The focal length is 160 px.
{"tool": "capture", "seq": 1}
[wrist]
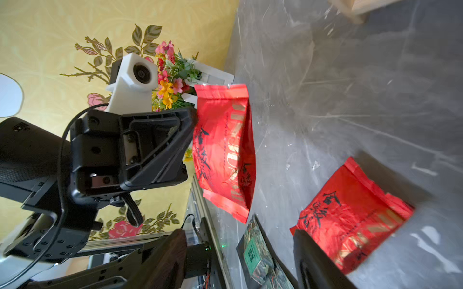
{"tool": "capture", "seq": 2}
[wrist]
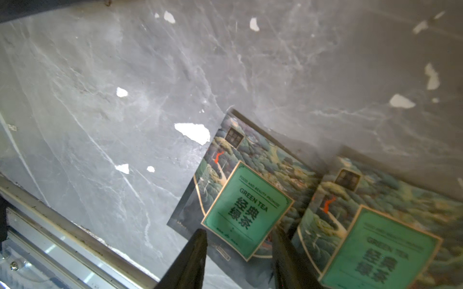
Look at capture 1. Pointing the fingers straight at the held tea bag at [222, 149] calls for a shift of 0.01 m left and 0.03 m up.
